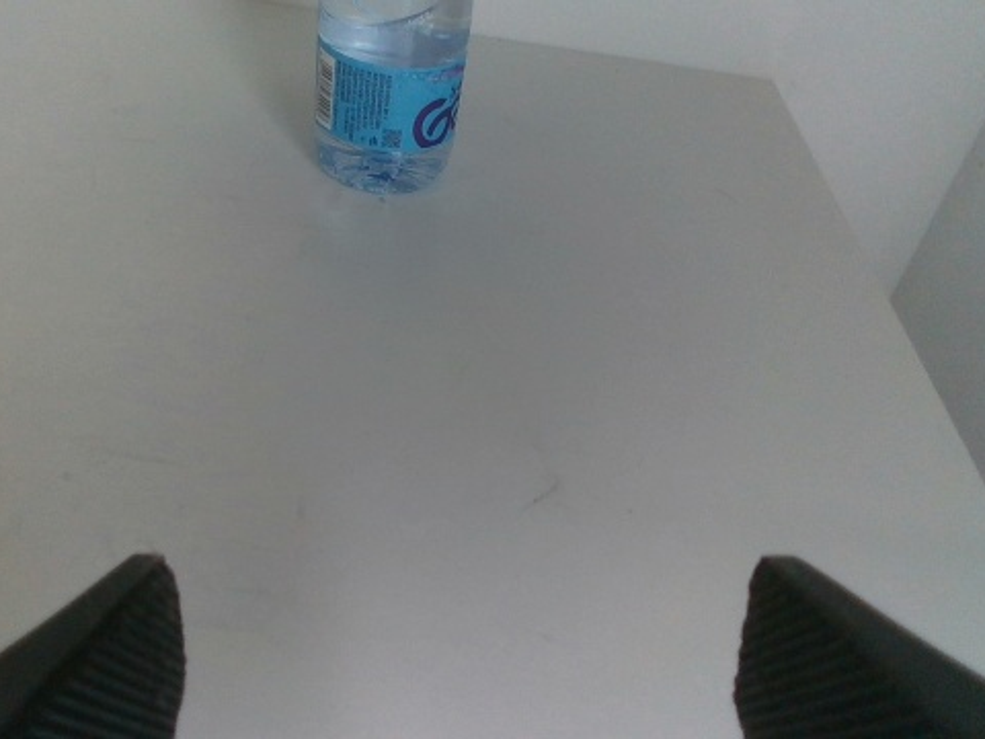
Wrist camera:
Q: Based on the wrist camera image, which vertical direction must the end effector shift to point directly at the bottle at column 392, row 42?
up
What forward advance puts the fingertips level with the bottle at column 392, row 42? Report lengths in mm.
298mm
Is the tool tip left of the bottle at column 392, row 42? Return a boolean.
false
